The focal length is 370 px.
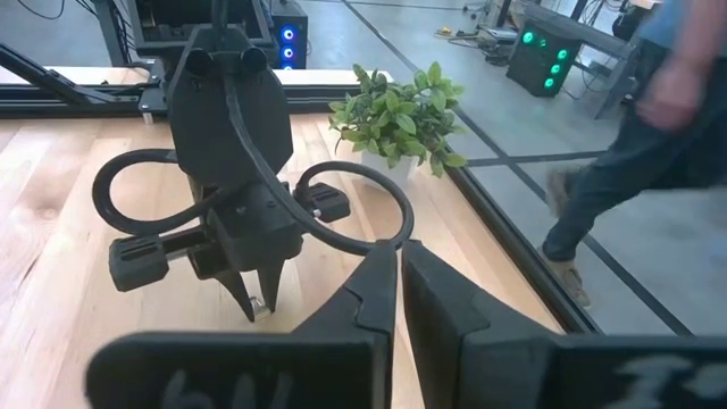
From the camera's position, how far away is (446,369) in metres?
0.069

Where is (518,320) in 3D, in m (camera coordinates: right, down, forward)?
(0.027, 0.021, 0.064)

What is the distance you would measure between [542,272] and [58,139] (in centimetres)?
62.9

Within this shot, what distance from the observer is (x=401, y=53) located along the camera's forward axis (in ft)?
11.700

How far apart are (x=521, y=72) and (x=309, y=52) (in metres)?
1.921

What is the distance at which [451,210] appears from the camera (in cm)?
47.8

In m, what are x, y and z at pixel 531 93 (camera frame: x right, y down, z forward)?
(1.475, -0.942, 3.199)

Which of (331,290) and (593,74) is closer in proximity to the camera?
(331,290)

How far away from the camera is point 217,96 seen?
18.2 cm

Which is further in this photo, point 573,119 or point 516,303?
point 573,119

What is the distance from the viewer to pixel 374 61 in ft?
10.886

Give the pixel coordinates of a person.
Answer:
[642,125]

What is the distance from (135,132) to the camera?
525 millimetres

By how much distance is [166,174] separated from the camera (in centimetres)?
46.2

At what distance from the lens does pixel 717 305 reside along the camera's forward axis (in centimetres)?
156.7

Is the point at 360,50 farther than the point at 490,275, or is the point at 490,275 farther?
the point at 360,50

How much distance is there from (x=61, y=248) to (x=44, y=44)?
8.015 ft

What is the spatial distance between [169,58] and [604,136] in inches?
123.95
